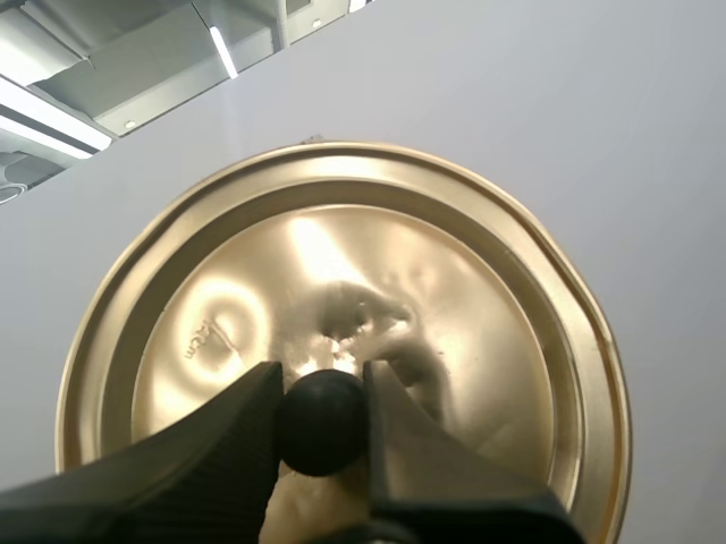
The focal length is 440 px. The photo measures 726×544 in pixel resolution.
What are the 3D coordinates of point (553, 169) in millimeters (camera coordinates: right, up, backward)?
(148, 81, -357)

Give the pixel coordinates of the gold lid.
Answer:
(477, 273)

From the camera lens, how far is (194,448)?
0.08 metres

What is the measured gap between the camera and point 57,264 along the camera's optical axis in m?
0.33

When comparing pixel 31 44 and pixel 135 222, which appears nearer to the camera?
pixel 135 222

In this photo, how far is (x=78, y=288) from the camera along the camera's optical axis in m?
0.33

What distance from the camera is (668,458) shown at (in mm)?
343

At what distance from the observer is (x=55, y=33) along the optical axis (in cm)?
83.4

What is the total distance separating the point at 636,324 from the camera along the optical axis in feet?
1.16

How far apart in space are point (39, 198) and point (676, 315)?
51.3cm

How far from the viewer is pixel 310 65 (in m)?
0.35

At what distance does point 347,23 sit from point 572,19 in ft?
0.61

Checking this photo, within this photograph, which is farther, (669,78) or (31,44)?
(31,44)

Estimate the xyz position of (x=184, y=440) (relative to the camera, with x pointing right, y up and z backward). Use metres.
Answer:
(-0.034, -0.031, -0.080)

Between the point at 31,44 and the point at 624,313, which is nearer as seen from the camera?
the point at 624,313

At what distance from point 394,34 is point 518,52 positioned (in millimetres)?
104

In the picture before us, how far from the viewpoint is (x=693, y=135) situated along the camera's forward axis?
36.7 centimetres

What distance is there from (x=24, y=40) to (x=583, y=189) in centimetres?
102.6
